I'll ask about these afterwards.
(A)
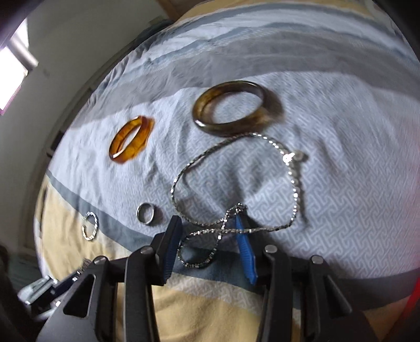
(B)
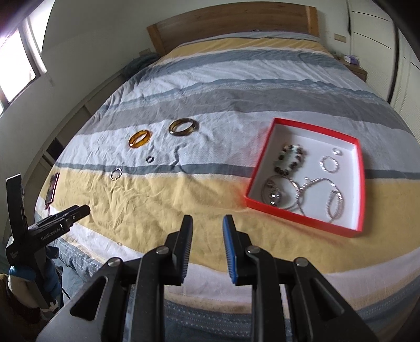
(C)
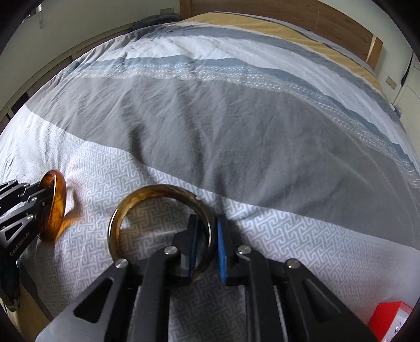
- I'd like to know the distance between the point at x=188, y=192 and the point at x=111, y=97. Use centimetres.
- Approx. 21 cm.
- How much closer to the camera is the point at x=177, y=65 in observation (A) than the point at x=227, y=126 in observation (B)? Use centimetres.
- 11 cm.
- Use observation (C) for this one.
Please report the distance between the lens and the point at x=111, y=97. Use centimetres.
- Approx. 19 cm.
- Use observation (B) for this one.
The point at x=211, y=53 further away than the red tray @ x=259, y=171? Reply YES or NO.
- YES.
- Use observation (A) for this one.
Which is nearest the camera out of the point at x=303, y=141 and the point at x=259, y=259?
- The point at x=259, y=259.
